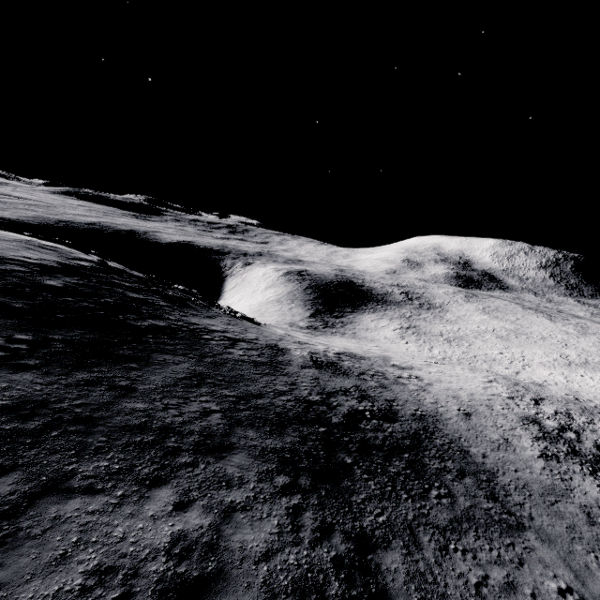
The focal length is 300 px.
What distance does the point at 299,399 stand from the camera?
15844 mm

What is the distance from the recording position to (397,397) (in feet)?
68.2

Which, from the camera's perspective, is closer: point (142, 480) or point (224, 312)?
point (142, 480)

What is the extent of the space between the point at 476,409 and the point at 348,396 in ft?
36.8

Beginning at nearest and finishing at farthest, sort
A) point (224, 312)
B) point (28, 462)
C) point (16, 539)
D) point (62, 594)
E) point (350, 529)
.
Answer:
point (62, 594) < point (16, 539) < point (28, 462) < point (350, 529) < point (224, 312)

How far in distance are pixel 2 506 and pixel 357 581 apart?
8281 mm

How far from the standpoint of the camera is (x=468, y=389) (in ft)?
87.0

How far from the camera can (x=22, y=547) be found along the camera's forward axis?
573 cm

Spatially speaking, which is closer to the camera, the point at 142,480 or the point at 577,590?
the point at 142,480

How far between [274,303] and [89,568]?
67.4m

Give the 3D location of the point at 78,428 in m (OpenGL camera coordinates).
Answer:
(-6.52, -3.79, -8.82)

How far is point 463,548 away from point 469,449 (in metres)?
7.95

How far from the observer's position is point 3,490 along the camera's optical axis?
654 centimetres

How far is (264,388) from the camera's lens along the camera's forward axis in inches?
612

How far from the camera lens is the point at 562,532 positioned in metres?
12.4

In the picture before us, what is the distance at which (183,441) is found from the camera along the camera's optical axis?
32.7 feet

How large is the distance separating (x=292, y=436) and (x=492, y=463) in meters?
11.6

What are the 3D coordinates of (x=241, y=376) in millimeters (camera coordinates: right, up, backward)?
(-3088, -4027, -15812)

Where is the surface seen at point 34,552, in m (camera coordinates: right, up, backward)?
(-5.07, -4.82, -5.72)

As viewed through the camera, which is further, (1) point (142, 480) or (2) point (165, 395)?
(2) point (165, 395)

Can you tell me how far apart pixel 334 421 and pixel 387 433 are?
121 inches

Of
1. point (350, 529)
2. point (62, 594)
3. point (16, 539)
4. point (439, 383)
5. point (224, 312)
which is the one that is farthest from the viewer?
point (224, 312)

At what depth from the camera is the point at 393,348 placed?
54.2m
